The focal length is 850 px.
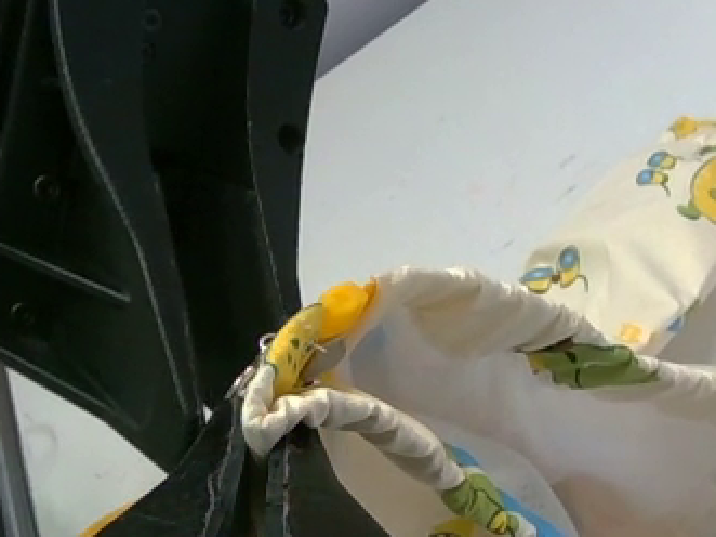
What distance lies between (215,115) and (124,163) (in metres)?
0.033

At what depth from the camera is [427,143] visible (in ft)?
2.194

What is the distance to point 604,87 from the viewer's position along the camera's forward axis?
62.3 cm

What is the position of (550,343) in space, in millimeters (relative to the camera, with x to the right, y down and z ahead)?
(37, 15, 168)

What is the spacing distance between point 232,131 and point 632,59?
1.664 ft

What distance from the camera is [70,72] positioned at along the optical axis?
16.3cm

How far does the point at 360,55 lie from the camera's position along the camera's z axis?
2.589ft

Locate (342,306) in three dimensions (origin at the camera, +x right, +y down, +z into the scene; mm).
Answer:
(-3, 7, 145)

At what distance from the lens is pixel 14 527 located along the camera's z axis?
1.836ft

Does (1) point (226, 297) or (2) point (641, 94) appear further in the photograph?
(2) point (641, 94)

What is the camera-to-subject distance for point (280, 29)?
0.202 m

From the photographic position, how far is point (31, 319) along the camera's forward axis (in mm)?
175

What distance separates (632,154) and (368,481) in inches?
18.18

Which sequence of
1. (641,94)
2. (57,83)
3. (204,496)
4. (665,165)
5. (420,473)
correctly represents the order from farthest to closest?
(641,94), (665,165), (57,83), (420,473), (204,496)

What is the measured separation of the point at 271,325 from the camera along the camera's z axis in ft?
0.557

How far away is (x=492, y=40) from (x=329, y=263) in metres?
0.243

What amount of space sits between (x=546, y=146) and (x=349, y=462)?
0.497m

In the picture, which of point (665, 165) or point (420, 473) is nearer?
point (420, 473)

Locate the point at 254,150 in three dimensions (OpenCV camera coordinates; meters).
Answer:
(-0.023, -0.026, 0.187)

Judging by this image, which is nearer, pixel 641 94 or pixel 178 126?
pixel 178 126

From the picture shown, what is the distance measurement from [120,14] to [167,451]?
0.294 ft

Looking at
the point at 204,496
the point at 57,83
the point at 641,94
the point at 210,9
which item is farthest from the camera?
the point at 641,94

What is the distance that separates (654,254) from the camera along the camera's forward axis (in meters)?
0.472
